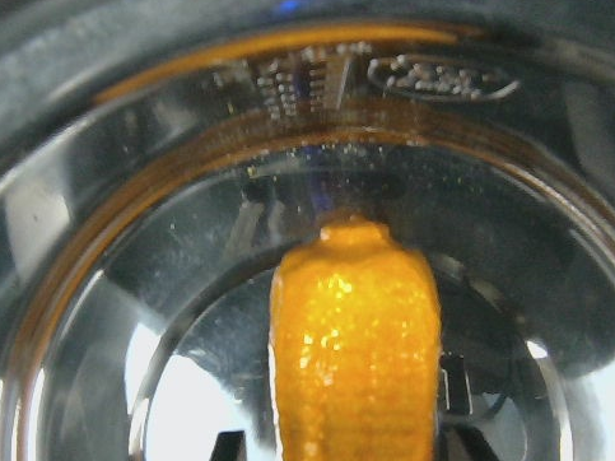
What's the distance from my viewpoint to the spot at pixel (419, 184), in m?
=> I'd estimate 0.167 m.
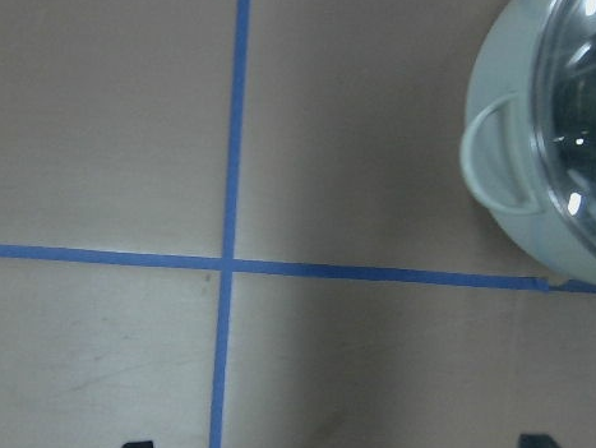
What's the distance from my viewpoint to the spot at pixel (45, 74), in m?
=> I'd estimate 0.462 m.
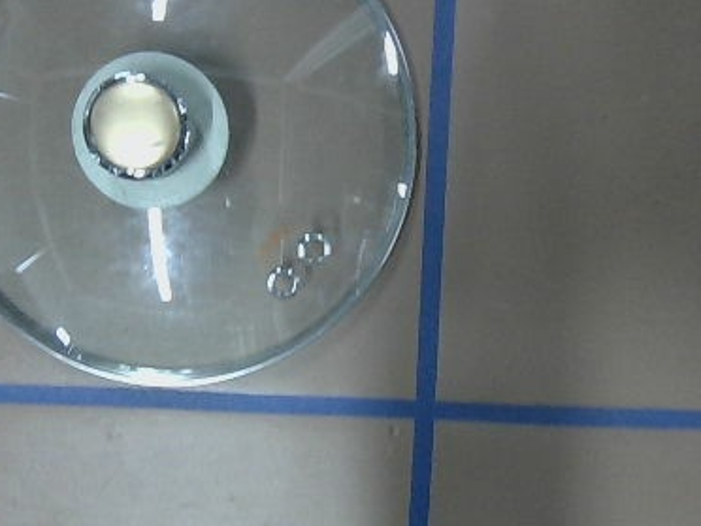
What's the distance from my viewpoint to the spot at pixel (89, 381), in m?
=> I'd estimate 0.437 m.
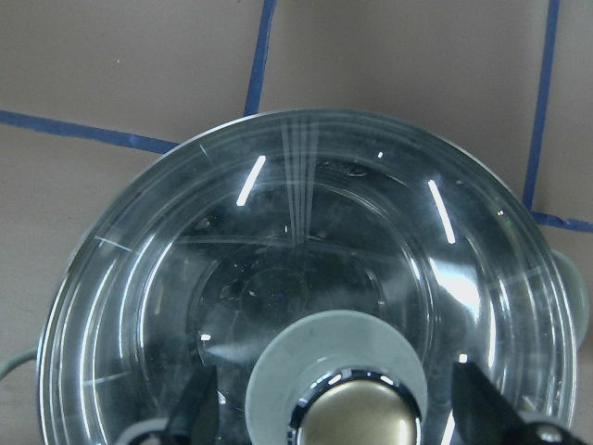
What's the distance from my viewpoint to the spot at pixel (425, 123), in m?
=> I'd estimate 0.343 m.
